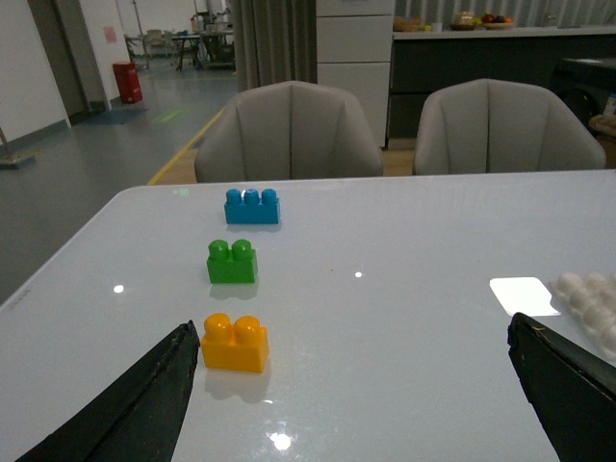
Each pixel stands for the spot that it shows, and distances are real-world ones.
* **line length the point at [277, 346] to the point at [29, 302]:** 370 mm
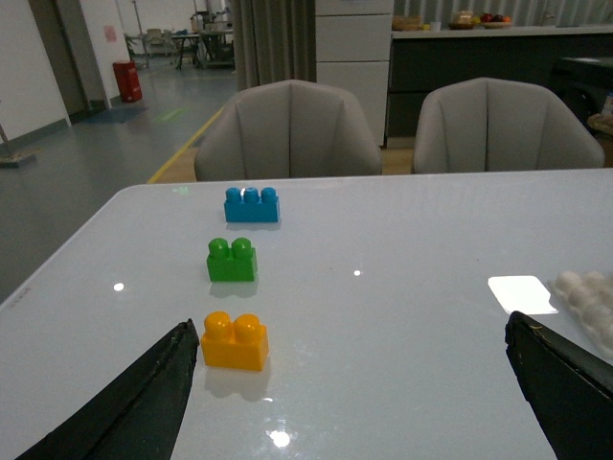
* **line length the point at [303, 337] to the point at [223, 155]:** 663 mm
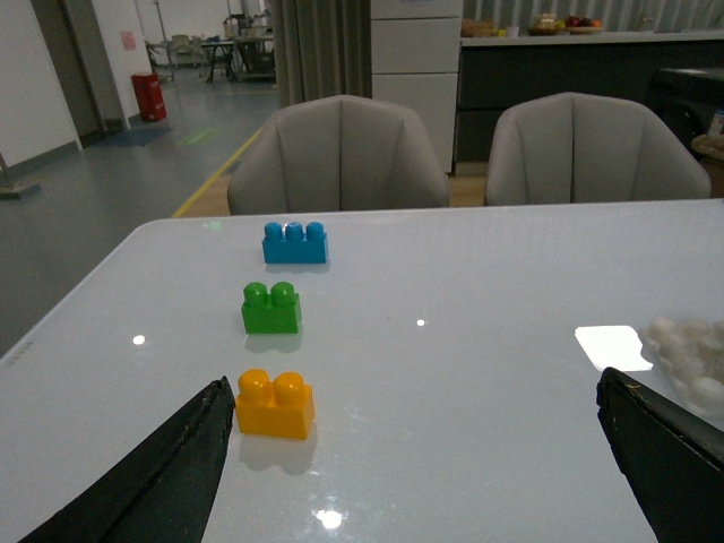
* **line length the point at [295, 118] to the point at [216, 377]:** 667 mm
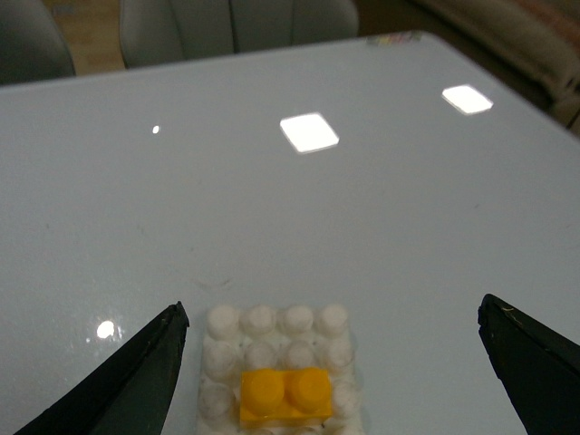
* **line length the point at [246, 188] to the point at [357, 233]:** 137 mm
